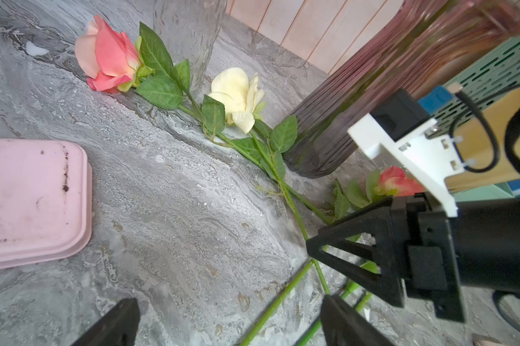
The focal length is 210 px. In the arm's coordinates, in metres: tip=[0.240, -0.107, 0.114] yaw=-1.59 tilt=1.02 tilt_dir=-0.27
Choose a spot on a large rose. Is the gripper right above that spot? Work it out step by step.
Large rose: pixel (107, 56)
Spot straight below the gripper: (184, 305)
Error right in the image ≈ -0.104 m
Error up in the image ≈ 0.195 m
Image right, in the arm's axes = (cos(yaw), sin(yaw)) = (cos(-1.59), sin(-1.59)) = (-0.019, -1.000)
Image up, in the arm's axes = (-sin(yaw), cos(yaw)) = (1.000, -0.019)
Move = error right × image right + error up × image up = -0.104 × (-0.019, -1.000) + 0.195 × (1.000, -0.019) = (0.197, 0.100) m
Target = tip + move = (0.240, -0.107) + (0.197, 0.100) = (0.437, -0.007) m
Length of the move = √(0.197² + 0.100²) = 0.221 m
Lined up (within 0.02 m)? 0.221 ≥ 0.02, so no
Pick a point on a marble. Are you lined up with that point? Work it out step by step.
Marble: pixel (195, 246)
Spot straight below the gripper: (184, 305)
Error right in the image ≈ 0.006 m
Error up in the image ≈ 0.049 m
Image right, in the arm's axes = (cos(yaw), sin(yaw)) = (cos(-1.59), sin(-1.59)) = (-0.019, -1.000)
Image up, in the arm's axes = (-sin(yaw), cos(yaw)) = (1.000, -0.019)
Move = error right × image right + error up × image up = 0.006 × (-0.019, -1.000) + 0.049 × (1.000, -0.019) = (0.049, -0.007) m
Target = tip + move = (0.240, -0.107) + (0.049, -0.007) = (0.289, -0.114) m
Length of the move = √(0.049² + (-0.007)²) = 0.049 m
Lined up (within 0.02 m)? 0.049 ≥ 0.02, so no
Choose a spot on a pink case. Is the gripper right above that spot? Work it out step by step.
Pink case: pixel (18, 186)
Spot straight below the gripper: (184, 305)
Error right in the image ≈ -0.133 m
Error up in the image ≈ 0.071 m
Image right, in the arm's axes = (cos(yaw), sin(yaw)) = (cos(-1.59), sin(-1.59)) = (-0.019, -1.000)
Image up, in the arm's axes = (-sin(yaw), cos(yaw)) = (1.000, -0.019)
Move = error right × image right + error up × image up = -0.133 × (-0.019, -1.000) + 0.071 × (1.000, -0.019) = (0.074, 0.132) m
Target = tip + move = (0.240, -0.107) + (0.074, 0.132) = (0.314, 0.025) m
Length of the move = √(0.074² + 0.132²) = 0.151 m
Lined up (within 0.02 m)? 0.151 ≥ 0.02, so no
